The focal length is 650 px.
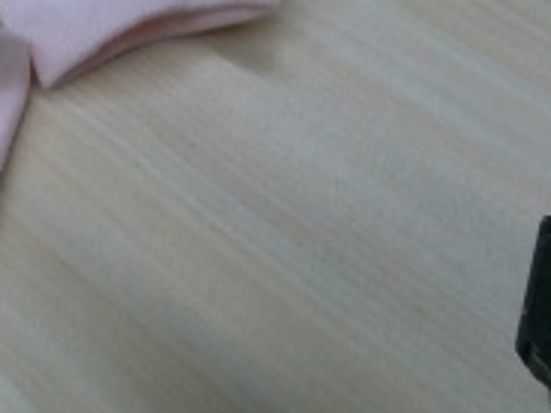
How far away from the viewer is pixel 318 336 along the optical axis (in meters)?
0.14

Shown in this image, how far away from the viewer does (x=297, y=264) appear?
0.15 meters

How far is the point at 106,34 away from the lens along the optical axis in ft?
0.50

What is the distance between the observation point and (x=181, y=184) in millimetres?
155

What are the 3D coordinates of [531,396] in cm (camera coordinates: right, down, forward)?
(5.0, 3.8, 14.4)

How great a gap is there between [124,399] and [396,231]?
71 millimetres

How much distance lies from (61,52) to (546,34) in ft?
0.38

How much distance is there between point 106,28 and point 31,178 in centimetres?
4.1

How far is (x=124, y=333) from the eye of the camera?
0.14 metres

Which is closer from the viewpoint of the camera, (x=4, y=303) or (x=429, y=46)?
(x=4, y=303)

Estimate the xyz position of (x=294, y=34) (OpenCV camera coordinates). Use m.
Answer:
(0.004, -0.044, 0.168)

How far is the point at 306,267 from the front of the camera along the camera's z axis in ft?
0.49

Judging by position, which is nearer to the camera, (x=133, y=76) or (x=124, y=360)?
(x=124, y=360)

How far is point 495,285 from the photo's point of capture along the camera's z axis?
0.15 meters

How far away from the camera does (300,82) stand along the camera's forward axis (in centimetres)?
16.4

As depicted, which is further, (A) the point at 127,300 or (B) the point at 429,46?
(B) the point at 429,46

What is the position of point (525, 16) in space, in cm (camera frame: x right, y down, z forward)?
(5.9, -4.6, 17.2)

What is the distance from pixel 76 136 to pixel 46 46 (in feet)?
0.08

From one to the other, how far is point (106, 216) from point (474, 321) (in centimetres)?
8.4

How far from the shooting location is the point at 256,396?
14.1 centimetres

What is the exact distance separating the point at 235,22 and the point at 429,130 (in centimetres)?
5.2
